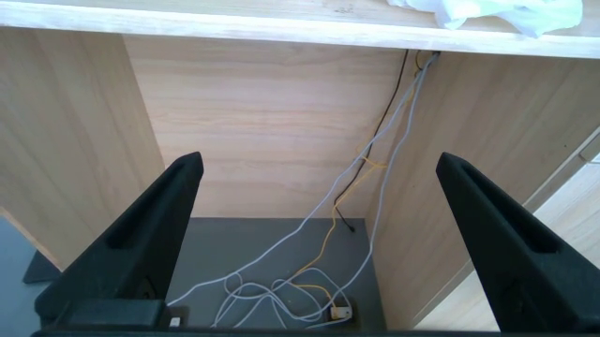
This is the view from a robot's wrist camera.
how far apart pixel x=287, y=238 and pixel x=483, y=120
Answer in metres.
0.810 metres

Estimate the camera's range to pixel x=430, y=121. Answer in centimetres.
78.2 centimetres

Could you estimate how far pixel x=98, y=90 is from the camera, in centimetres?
66.6 centimetres

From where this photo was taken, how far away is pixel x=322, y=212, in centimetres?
125.3 centimetres

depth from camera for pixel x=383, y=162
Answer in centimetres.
106.6 centimetres

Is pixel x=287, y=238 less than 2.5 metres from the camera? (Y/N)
Y

